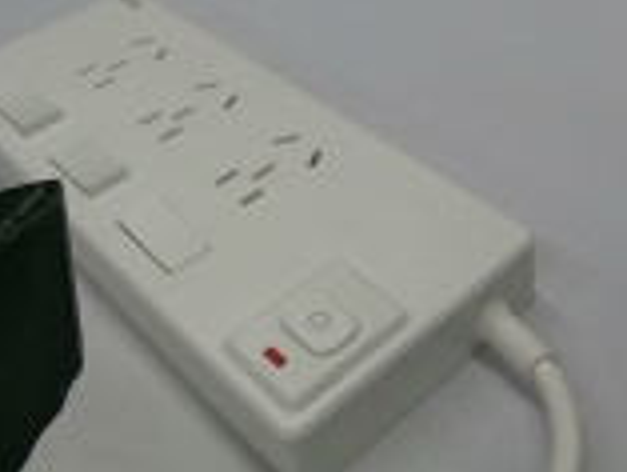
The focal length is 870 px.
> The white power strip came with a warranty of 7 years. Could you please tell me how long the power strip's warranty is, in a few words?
7 years
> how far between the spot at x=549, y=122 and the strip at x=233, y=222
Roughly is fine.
120 millimetres
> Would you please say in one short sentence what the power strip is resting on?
The power strip is resting on a plain grey surface.
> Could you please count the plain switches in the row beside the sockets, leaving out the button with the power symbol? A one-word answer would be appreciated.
Three
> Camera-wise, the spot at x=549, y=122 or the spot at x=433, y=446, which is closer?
The spot at x=433, y=446
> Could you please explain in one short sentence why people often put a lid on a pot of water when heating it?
A lid keeps heat in, so the water boils sooner.
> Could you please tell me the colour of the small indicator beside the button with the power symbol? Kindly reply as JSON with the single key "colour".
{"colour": "red"}
